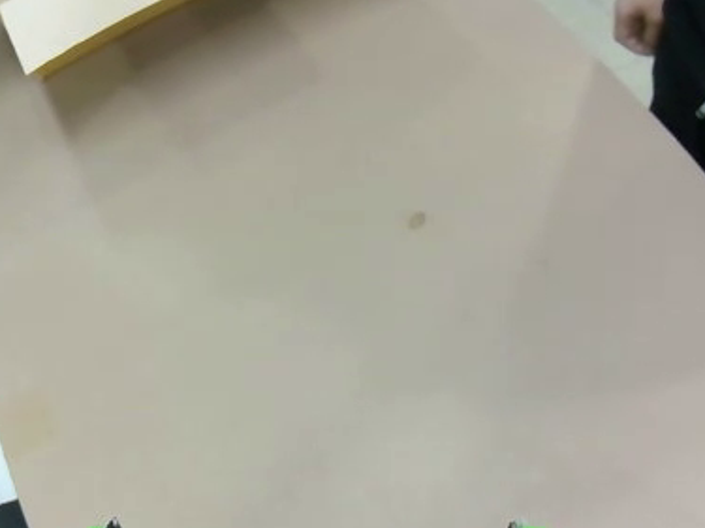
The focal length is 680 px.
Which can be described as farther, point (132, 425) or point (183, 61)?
point (183, 61)

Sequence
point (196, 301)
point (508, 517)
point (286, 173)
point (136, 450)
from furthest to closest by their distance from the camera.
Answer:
point (286, 173) → point (196, 301) → point (136, 450) → point (508, 517)

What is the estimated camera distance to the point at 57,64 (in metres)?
0.600

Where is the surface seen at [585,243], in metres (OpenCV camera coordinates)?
(0.174, -0.018, 0.491)

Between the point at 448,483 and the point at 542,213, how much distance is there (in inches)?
8.40

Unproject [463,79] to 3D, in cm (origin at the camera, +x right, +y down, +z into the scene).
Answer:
(9.5, -15.7, 56.4)

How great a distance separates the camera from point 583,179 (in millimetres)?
515

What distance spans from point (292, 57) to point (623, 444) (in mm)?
414

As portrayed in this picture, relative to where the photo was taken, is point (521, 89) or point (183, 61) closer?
point (521, 89)

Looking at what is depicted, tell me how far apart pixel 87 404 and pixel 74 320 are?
70 mm

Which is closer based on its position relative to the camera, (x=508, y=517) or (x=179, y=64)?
(x=508, y=517)

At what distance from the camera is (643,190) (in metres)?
0.508

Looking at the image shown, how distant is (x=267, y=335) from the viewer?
0.473m

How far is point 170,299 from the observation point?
19.27 inches

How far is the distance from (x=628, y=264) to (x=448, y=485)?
212 millimetres

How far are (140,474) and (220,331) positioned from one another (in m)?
0.116

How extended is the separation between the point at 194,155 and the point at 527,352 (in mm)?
303

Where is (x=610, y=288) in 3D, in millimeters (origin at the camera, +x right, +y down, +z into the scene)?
(187, 14, 474)

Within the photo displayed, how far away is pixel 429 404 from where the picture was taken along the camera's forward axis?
0.445 metres

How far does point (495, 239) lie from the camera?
0.496 meters

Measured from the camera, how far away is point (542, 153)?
0.527m

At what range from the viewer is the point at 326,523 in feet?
1.357

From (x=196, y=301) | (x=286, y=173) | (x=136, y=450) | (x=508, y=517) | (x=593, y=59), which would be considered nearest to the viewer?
(x=508, y=517)
